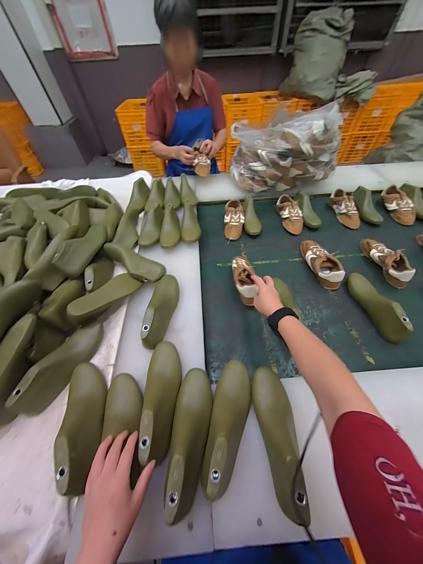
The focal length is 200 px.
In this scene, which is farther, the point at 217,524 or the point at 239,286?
the point at 239,286

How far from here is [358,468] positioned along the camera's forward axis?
0.659 feet

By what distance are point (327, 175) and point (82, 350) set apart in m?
1.213

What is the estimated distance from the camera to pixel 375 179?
3.350 feet

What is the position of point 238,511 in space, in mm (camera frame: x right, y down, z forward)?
(47, 405, 347)

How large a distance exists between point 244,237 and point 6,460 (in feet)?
2.995

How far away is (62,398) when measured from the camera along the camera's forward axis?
17.97 inches

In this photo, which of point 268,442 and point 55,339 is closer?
point 268,442

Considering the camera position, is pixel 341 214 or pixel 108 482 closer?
pixel 108 482

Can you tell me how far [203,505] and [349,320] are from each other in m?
0.581

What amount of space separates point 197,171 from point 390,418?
115.8cm

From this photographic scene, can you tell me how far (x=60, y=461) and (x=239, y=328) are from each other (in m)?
0.464

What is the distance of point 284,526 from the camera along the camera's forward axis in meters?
0.331

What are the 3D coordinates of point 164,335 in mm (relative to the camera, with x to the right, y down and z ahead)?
(-127, 144, 531)

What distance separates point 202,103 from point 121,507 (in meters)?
1.556

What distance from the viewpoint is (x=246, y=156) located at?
0.921 meters

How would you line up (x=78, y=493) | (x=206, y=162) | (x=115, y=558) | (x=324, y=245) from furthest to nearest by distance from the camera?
(x=206, y=162) > (x=324, y=245) > (x=78, y=493) > (x=115, y=558)

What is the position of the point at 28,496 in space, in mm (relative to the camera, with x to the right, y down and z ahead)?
(-337, 395, 363)

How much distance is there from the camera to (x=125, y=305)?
60.5 centimetres

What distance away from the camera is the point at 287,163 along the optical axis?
2.813 ft

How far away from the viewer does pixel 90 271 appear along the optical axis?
0.598 meters

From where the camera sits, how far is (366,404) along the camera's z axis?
0.244m

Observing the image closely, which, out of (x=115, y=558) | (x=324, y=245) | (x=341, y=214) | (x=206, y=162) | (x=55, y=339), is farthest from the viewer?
(x=206, y=162)
